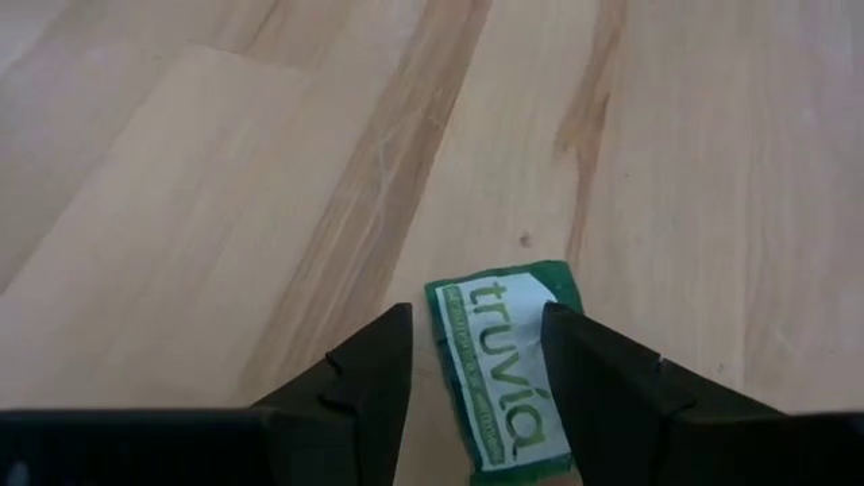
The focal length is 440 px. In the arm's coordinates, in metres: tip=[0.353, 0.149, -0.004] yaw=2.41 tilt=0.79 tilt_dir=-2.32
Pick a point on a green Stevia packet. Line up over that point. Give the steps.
Green Stevia packet: at (483, 304)
Going straight down, the gripper lands at: (475, 320)
Offset right in the image: about 0.002 m
Offset up in the image: about 0.004 m
Image right, in the arm's axes = (cos(yaw), sin(yaw)) = (cos(2.41), sin(2.41)) = (-0.744, 0.668)
Image up, in the arm's axes = (-sin(yaw), cos(yaw)) = (-0.668, -0.744)
Move = offset right * image right + offset up * image up = 0.002 * (-0.744, 0.668) + 0.004 * (-0.668, -0.744) = (-0.004, -0.002) m
Target = tip + move = (0.353, 0.149) + (-0.004, -0.002) = (0.349, 0.147) m
Length of the move = sqrt((-0.004)^2 + (-0.002)^2) = 0.004 m
Already lined up (within 0.02 m)? 0.004 < 0.02, so yes
